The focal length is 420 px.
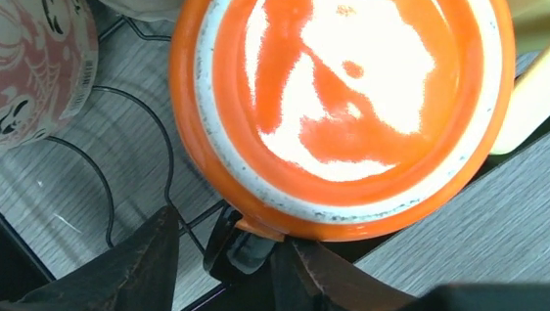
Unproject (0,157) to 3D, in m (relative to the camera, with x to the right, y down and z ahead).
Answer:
(-0.139, 0.001, 0.201)

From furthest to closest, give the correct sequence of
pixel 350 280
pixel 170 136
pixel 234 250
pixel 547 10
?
pixel 170 136, pixel 234 250, pixel 547 10, pixel 350 280

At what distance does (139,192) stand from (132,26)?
0.080m

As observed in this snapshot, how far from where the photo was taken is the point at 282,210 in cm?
10.5

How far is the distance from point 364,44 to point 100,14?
146 mm

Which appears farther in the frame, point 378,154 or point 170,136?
point 170,136

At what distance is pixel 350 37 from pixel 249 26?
2.3 centimetres

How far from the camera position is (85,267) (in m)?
0.088

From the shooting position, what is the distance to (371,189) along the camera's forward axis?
0.344 ft

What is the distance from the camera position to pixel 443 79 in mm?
103

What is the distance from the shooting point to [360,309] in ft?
0.213

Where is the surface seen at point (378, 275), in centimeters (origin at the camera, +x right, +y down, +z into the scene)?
(5.4, 6.4, 22.9)

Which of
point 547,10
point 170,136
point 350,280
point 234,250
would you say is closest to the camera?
point 350,280

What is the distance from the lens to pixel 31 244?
0.209m

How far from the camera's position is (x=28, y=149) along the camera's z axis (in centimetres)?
20.2

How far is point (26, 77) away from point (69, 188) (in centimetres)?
10.4

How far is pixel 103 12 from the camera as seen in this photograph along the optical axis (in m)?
0.194

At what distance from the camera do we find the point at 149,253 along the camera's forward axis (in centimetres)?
9.7

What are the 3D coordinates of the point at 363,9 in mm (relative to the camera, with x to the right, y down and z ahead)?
(19, -32, 97)

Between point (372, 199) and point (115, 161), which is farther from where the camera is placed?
point (115, 161)

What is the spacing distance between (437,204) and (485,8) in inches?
1.84

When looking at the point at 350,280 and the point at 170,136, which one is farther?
the point at 170,136

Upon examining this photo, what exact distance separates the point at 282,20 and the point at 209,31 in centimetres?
1.6
